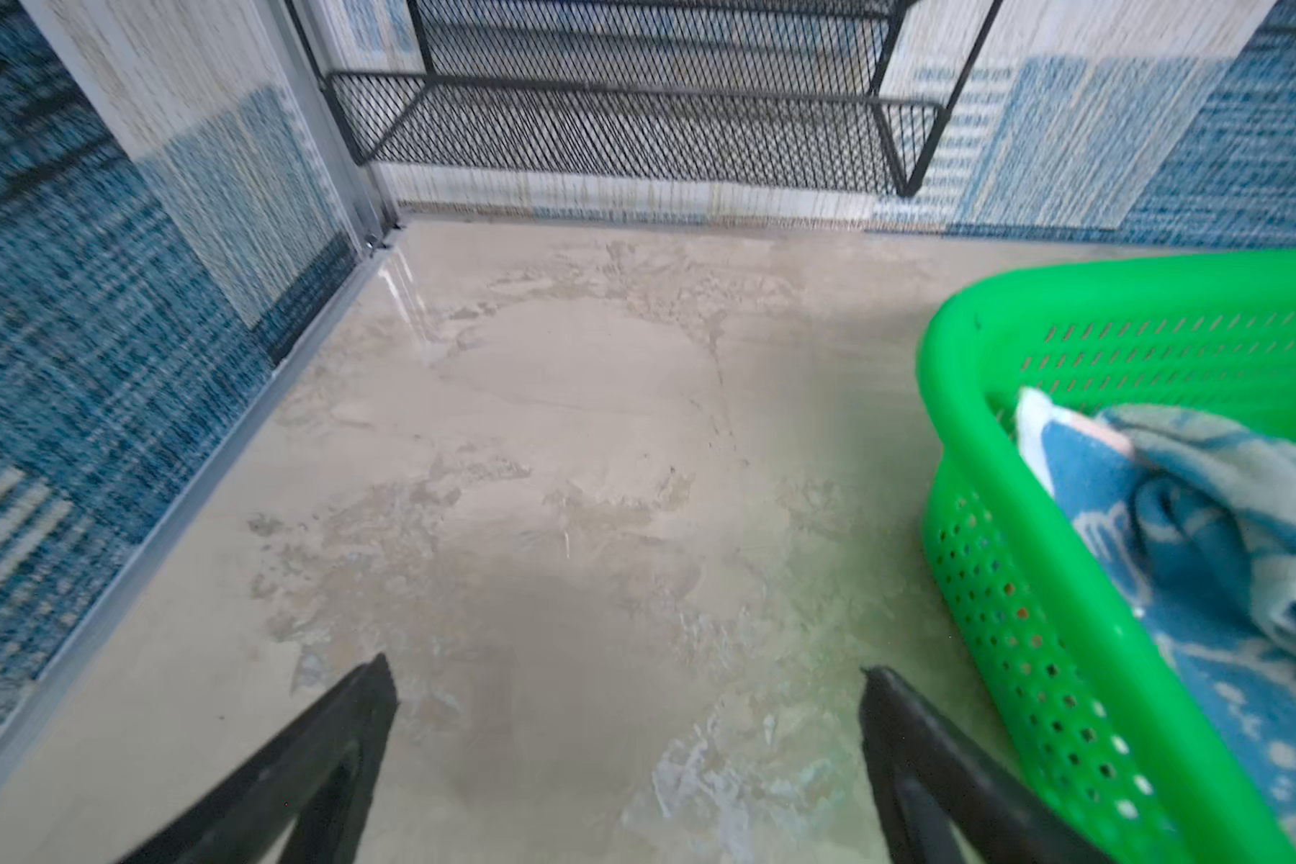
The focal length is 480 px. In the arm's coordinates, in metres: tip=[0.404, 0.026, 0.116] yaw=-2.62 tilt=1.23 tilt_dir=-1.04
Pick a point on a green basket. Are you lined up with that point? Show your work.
Green basket: pixel (1119, 355)
Spot straight below the gripper: (629, 789)
Offset right in the picture ≈ 0.202 m
Offset up in the picture ≈ 0.123 m
Picture right, in the arm's axes = (cos(yaw), sin(yaw)) = (cos(-2.62), sin(-2.62)) = (-0.867, -0.498)
Picture up, in the arm's axes = (-sin(yaw), cos(yaw)) = (0.498, -0.867)
Move = offset right × picture right + offset up × picture up = 0.202 × (-0.867, -0.498) + 0.123 × (0.498, -0.867) = (-0.114, -0.207) m
Goal = tip + move = (0.404, 0.026) + (-0.114, -0.207) = (0.290, -0.181) m
Distance to move = √((-0.114)² + (-0.207)²) = 0.236 m
Lined up (within 0.02 m)? 0.236 ≥ 0.02, so no
